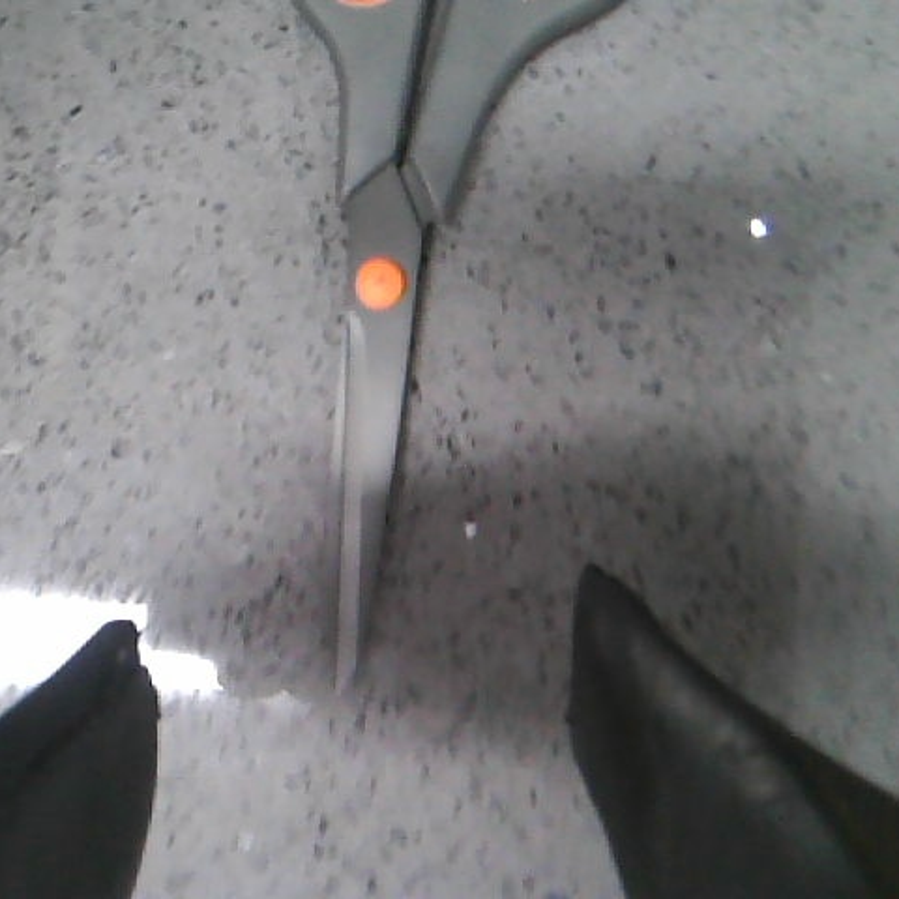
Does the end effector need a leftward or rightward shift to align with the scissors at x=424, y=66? Should be right.
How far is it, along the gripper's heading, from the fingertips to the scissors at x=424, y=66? Roughly 10.8 cm ahead of the tips.
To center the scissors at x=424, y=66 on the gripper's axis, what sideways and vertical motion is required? You'd move 1.2 cm to the right and 7.4 cm up.
